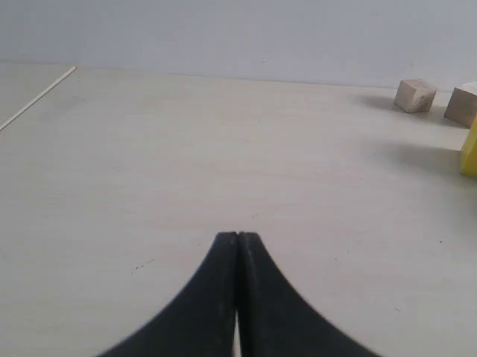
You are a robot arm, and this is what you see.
The distance from the fingertips to the yellow cube near [469, 149] is 42 cm.
